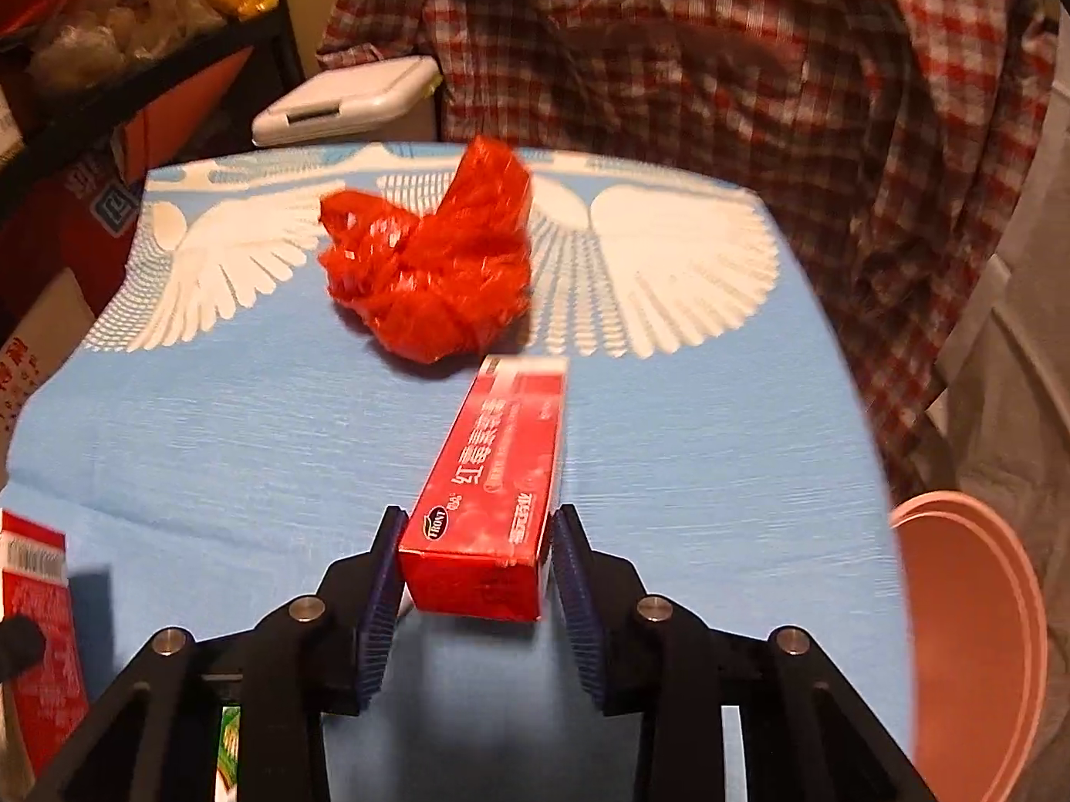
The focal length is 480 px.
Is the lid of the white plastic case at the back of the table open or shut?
Shut
Is the red box seen at [492, 503] more than 0.8 inches in width? True or false?
True.
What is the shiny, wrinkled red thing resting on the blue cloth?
It is a crumpled red plastic bag.
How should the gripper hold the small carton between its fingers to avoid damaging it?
Gently, without crushing its sides
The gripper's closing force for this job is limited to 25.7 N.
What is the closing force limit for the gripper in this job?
The closing force limit is 25.7 N.
